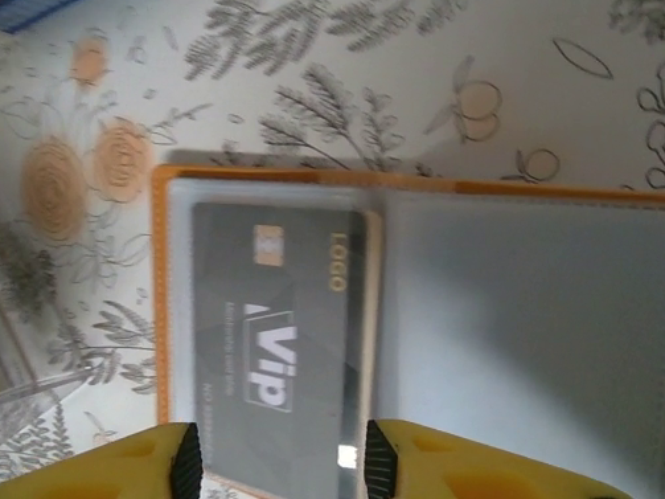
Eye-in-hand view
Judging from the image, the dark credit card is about 3.4 inches long.
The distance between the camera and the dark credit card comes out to 5.6 inches.
